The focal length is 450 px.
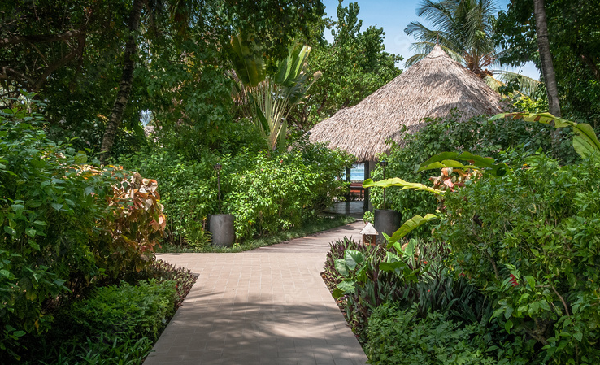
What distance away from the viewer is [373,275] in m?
5.12

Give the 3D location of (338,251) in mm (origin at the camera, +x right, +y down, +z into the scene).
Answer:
(632, 1100, 7279)

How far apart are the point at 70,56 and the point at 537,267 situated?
32.5ft

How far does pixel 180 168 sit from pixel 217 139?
2.17 m

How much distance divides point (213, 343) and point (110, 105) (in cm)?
814

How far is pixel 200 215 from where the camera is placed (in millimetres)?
10063

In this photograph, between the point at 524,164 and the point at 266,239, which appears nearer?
the point at 524,164

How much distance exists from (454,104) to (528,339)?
10.7 metres

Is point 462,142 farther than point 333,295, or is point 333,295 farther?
point 462,142

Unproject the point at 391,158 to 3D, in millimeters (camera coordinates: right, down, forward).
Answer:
(1728, -461, 8372)

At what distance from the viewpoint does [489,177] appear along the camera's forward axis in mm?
3313

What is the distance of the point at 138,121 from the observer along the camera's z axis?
11353 mm

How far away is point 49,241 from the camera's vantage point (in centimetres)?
328

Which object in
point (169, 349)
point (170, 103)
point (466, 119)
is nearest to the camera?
point (169, 349)

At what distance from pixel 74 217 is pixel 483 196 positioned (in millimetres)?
2922

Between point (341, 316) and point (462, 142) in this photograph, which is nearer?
point (341, 316)

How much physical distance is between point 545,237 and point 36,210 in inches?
126

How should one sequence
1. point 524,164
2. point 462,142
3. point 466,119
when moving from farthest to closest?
point 466,119 > point 462,142 > point 524,164

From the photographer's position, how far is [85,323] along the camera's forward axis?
4.21 m

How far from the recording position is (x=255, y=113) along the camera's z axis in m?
15.1

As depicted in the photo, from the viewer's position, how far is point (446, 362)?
313 centimetres

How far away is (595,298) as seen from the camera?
86.7 inches

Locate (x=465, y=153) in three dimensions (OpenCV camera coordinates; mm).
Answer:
(1625, -287, 4307)
